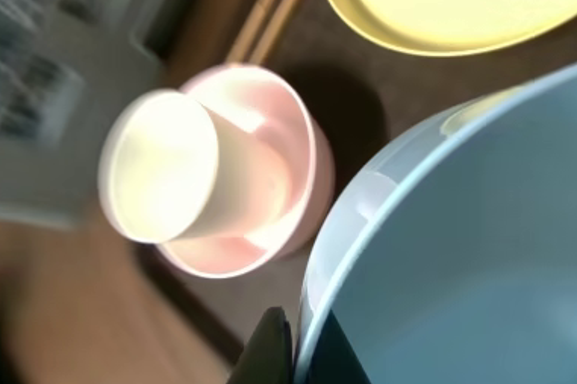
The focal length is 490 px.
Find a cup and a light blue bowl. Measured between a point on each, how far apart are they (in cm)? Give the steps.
Cup: pixel (193, 177), depth ≈ 22.9 cm
Light blue bowl: pixel (542, 269), depth ≈ 13.4 cm
Offset across the image ≈ 11.7 cm
Depth offset = 22.9 - 13.4 = 9.5 cm
Distance = √(offset across the image² + depth offset²) = √(11.7² + 9.5²) = 15.1 cm
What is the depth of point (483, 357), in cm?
13.7
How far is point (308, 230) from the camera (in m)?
0.268
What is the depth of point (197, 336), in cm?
31.1
